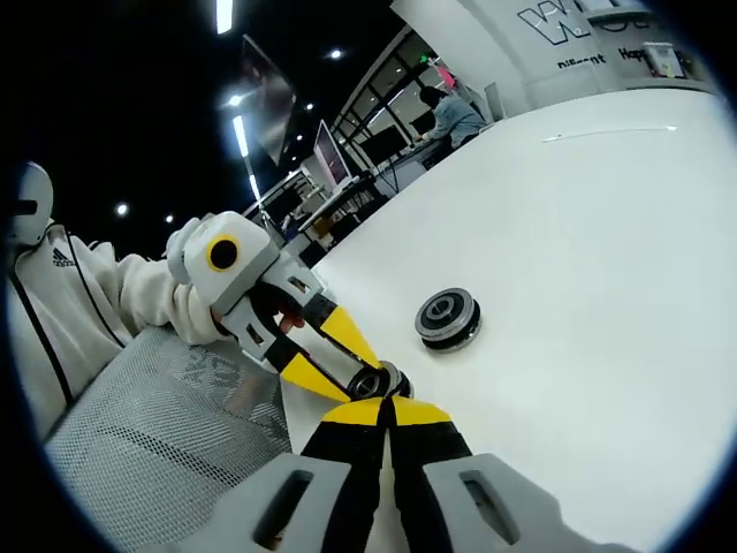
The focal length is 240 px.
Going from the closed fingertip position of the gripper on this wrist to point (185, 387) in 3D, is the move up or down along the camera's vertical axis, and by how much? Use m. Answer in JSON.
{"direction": "down", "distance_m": 0.047}

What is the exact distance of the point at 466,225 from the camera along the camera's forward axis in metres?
0.263

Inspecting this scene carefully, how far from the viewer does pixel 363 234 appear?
0.553m

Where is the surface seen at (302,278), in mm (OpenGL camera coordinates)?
(-58, 4, -178)

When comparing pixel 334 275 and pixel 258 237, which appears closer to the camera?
pixel 258 237

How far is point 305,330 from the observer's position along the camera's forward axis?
1.072 feet

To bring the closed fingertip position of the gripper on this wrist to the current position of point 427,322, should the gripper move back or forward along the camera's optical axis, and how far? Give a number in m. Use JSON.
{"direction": "forward", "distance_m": 0.026}

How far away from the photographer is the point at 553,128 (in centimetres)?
35.5

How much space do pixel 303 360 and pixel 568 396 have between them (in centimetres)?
14.5

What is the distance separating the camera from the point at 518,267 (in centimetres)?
15.7

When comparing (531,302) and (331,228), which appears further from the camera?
(331,228)

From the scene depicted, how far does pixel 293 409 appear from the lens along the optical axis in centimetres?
19.4

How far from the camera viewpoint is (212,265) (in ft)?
0.483

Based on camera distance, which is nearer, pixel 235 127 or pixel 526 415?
pixel 526 415

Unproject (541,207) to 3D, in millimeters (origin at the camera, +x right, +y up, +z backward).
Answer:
(157, 73, -190)

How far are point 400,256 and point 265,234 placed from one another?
18.0 cm

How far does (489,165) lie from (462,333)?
403 millimetres

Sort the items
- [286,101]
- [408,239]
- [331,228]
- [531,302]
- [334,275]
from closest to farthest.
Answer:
[531,302]
[408,239]
[334,275]
[286,101]
[331,228]

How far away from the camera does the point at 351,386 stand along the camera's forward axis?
14.5 cm

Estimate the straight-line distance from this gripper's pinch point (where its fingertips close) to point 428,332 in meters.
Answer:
0.045

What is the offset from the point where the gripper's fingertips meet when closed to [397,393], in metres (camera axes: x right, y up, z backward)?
(0.006, 0.000, 0.000)

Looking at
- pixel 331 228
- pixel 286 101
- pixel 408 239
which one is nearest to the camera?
pixel 408 239

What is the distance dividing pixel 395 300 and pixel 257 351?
0.136 metres

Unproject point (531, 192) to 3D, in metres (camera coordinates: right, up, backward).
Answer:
(0.172, 0.102, -0.223)

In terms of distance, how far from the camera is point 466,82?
167.0cm

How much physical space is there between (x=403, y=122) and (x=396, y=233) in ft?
13.337

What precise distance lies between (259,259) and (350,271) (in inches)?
8.86
